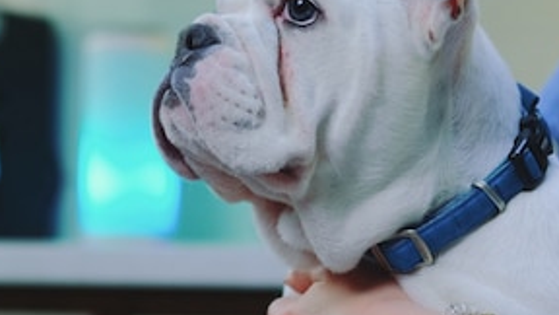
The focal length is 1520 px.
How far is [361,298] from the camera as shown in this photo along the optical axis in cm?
102

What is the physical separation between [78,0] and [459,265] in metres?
2.18

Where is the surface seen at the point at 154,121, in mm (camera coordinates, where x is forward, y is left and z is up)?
(1107, 91, 26)

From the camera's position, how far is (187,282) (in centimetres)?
235

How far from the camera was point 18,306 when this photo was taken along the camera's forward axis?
246 centimetres

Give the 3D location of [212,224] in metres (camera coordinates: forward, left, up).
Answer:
(2.93, 0.13, -0.13)

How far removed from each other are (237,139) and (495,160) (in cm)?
18

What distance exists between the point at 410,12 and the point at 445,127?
0.08m

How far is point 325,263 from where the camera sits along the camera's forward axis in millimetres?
1072

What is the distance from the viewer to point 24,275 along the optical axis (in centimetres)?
244

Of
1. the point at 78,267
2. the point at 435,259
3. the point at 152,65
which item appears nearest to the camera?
the point at 435,259

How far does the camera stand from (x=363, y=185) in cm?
104

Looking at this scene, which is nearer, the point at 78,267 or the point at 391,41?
the point at 391,41

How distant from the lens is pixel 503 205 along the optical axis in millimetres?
1007

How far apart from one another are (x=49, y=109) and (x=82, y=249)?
0.69 metres

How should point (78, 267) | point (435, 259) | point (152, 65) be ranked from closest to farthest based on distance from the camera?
point (435, 259) < point (78, 267) < point (152, 65)

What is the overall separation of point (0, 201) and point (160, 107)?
197cm

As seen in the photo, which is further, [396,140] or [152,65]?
[152,65]

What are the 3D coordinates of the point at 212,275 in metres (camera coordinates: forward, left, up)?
(2.34, 0.10, -0.18)

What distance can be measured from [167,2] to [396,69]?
202cm

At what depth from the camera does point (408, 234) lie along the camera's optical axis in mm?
1019

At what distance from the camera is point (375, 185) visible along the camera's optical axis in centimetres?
104
